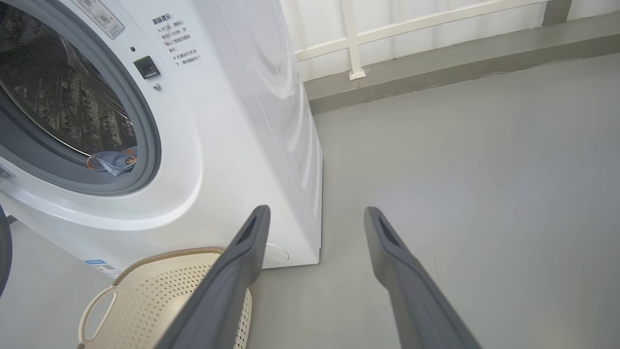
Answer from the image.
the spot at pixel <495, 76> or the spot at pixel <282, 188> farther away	the spot at pixel <495, 76>
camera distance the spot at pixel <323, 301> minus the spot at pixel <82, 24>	8.3 inches
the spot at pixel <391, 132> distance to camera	31.1 inches
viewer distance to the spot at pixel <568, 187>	18.2 inches
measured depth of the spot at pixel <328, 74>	43.2 inches
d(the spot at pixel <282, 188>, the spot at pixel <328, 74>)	35.2 inches
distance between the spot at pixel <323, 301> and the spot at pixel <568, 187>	21.6 inches
